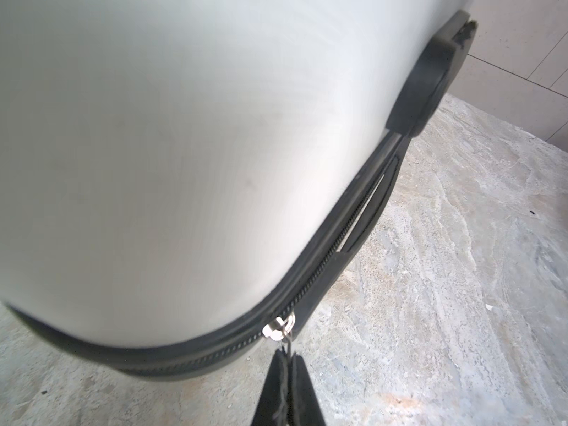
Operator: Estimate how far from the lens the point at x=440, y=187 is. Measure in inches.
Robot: Approximately 12.2 in
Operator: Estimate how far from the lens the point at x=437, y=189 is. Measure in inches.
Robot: Approximately 12.1 in
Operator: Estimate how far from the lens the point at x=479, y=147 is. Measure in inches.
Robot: Approximately 15.1 in
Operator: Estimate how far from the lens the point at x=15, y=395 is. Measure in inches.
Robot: Approximately 5.4 in
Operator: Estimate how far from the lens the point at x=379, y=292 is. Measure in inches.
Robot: Approximately 8.3 in
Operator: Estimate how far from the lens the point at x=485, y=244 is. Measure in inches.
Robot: Approximately 10.4 in
